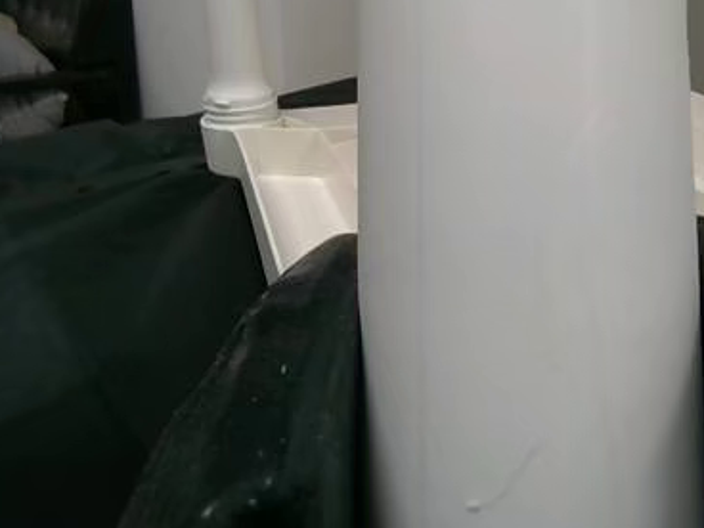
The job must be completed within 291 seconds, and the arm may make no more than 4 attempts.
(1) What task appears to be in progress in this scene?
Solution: The task is not certain, but it may involve handling or assembling white plastic parts.
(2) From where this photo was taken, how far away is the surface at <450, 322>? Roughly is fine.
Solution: ~3in
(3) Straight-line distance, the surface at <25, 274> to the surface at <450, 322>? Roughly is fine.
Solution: ~14in
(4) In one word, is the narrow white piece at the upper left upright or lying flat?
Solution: Upright
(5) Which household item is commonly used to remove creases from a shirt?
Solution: A clothes iron
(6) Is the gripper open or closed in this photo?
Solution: It cannot be determined, as the gripper's jaws are not clearly visible.
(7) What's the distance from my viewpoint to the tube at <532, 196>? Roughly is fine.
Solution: ~3in
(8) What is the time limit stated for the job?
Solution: 291 seconds
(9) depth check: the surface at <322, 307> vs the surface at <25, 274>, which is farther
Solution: The surface at <25, 274>
